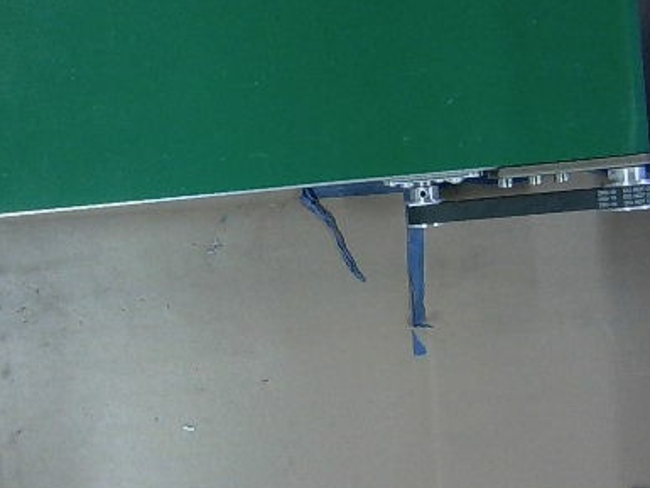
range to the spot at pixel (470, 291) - 464 mm
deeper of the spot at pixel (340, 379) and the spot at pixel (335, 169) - The spot at pixel (340, 379)
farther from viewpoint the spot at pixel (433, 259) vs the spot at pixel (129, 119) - The spot at pixel (433, 259)
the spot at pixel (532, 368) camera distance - 468 mm
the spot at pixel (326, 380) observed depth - 466 mm
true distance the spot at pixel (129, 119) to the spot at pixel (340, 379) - 194 mm
